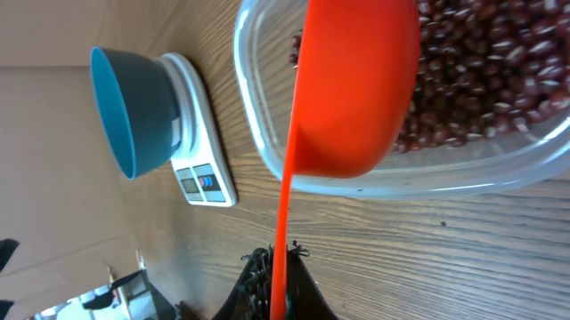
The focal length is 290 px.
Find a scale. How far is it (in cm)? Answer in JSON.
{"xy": [199, 164], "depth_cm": 39.1}
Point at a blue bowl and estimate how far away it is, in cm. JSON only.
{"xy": [135, 98], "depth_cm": 30.3}
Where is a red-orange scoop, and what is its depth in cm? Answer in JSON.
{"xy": [359, 56], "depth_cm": 8.6}
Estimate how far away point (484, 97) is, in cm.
11.4
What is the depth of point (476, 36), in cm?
11.6
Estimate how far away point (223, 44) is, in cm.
31.6
